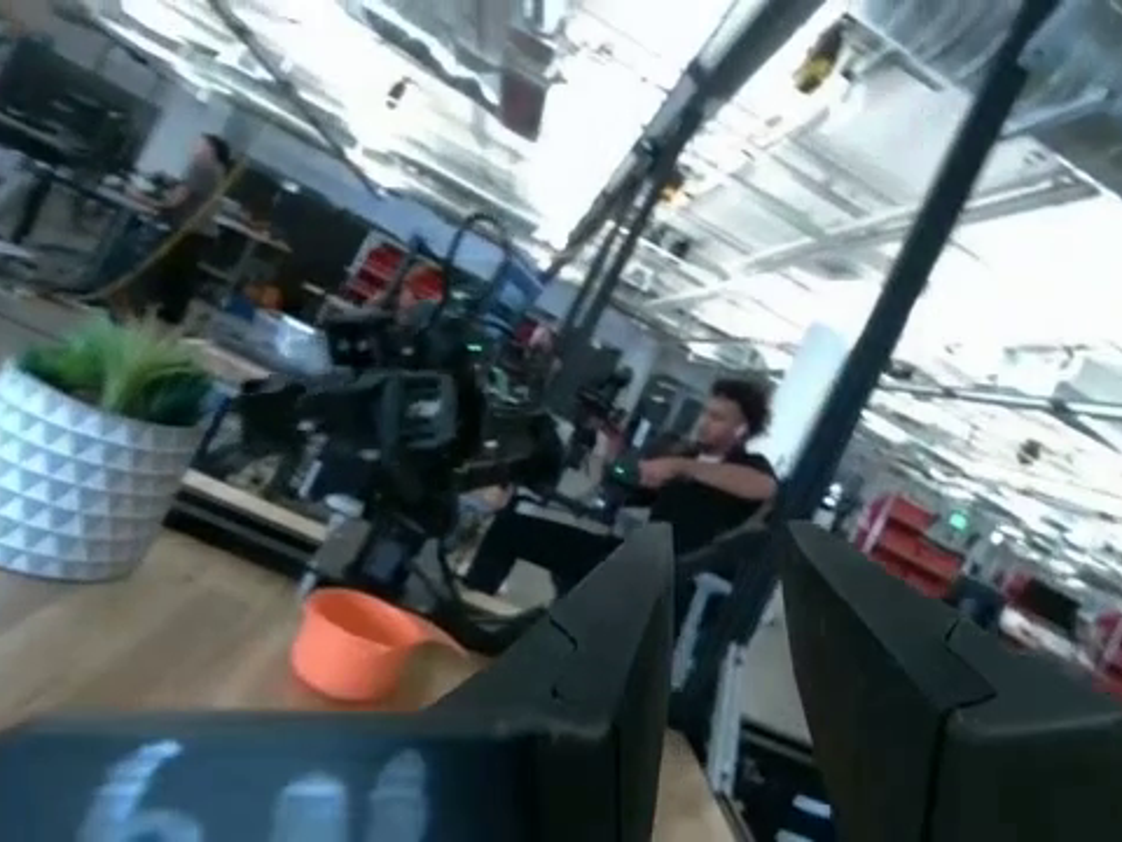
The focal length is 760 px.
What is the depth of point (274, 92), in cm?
467.0
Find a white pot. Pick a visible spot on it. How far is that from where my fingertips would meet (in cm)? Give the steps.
Where the fingertips would meet: pixel (736, 560), depth ≈ 11.0 cm
White pot: pixel (66, 471), depth ≈ 51.0 cm
Ahead = object depth − fingertip depth = 51.0 − 11.0 = 40.0 cm
Right of the fingertips ≈ -41.8 cm
Down from the fingertips ≈ 1.1 cm
Distance = √(ahead² + right² + down²) = √(40.0² + (-41.8)² + 1.1²) = 57.9 cm
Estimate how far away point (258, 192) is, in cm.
468.2
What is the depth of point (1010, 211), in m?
3.474
